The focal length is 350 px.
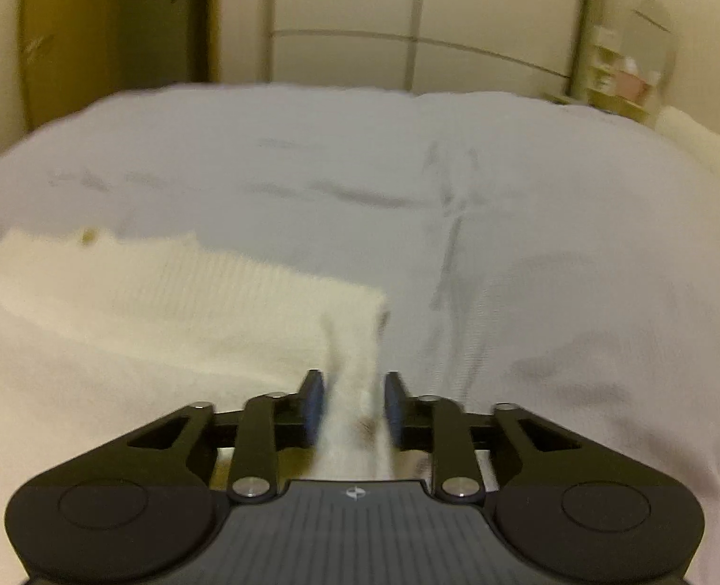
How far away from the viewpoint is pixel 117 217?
255 mm

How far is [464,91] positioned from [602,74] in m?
0.700

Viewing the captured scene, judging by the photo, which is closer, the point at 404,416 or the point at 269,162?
the point at 404,416

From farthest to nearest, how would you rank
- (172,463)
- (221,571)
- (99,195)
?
1. (99,195)
2. (172,463)
3. (221,571)

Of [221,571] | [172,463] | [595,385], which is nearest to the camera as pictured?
[221,571]

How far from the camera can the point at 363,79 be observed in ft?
4.889

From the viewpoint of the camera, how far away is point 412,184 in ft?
1.026

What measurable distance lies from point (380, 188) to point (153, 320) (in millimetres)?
217

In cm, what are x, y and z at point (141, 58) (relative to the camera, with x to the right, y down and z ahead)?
(-162.3, -175.9, 183.8)

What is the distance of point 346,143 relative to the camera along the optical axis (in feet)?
1.290

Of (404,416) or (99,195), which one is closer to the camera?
(404,416)

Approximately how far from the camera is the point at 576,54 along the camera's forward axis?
124.8 cm

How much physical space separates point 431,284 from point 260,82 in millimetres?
1721

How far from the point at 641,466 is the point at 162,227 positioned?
0.302m

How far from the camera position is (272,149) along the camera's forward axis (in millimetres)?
372

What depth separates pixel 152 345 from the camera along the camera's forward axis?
0.151 metres

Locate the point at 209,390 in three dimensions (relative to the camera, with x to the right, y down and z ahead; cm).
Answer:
(-6.4, 4.1, 13.7)

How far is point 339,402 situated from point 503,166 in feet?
0.971

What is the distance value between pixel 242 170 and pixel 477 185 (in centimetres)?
22.6

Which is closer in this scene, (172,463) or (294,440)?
(172,463)

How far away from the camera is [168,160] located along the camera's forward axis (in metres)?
0.347

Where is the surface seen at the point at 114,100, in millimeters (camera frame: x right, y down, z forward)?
(-683, -543, 708)

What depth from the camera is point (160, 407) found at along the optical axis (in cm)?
12.8
